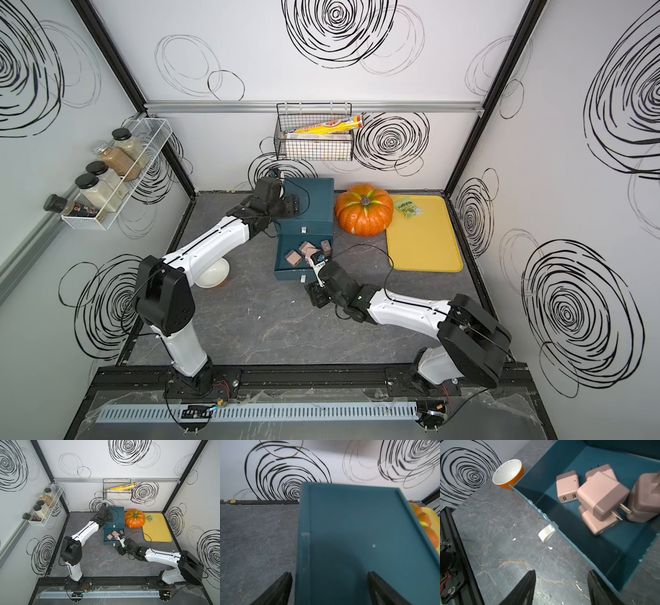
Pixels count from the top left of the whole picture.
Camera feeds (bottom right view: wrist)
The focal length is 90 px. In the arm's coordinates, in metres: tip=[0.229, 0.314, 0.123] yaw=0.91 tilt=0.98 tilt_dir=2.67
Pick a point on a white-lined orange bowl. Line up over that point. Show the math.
White-lined orange bowl: pixel (508, 473)
Where the gripper would land: (576, 574)
Gap right in the picture ≈ -0.241 m
Gap up in the picture ≈ 0.325 m
Picture right, in the arm's axes = (cos(yaw), sin(yaw)) = (cos(0.91), sin(0.91)) = (0.614, 0.790)
Picture up, in the arm's axes = (-sin(yaw), cos(yaw)) = (-0.790, 0.614)
Move = gap right * picture right + gap up * picture up = -0.241 * (0.614, 0.790) + 0.325 * (-0.790, 0.614) = (-0.405, 0.009) m
New position = tip + move = (0.229, 0.314) + (-0.405, 0.009) = (-0.176, 0.323) m
Distance to move = sqrt((-0.405)^2 + 0.009^2) = 0.405 m
Lined up already (within 0.02 m)? 0.405 >= 0.02, so no
